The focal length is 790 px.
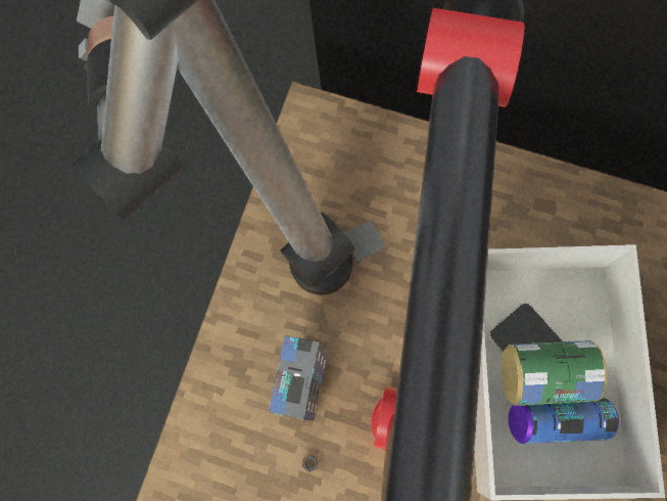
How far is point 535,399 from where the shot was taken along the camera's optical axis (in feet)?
3.145

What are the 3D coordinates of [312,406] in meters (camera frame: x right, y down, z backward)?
(-0.027, 0.194, -0.995)

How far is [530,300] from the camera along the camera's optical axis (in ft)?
3.618

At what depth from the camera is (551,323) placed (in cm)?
109.5

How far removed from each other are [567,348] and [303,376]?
32.4 centimetres

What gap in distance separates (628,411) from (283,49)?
1.509 m

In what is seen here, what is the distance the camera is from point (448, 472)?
467 millimetres

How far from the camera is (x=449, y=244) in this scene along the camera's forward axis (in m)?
0.532

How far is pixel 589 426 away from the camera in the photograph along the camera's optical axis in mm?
1002

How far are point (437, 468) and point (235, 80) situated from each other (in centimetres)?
34.4

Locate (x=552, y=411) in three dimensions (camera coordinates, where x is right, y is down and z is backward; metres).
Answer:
(0.270, 0.199, -0.990)

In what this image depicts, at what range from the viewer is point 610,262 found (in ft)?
3.521

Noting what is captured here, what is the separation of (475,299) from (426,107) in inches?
37.12

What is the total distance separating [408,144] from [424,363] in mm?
703

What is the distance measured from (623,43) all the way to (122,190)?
2.239 feet

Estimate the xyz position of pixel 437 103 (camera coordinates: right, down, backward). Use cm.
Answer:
(7.9, -11.1, -60.0)

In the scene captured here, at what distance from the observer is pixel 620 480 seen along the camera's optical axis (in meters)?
1.048

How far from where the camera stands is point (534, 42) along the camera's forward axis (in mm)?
1085
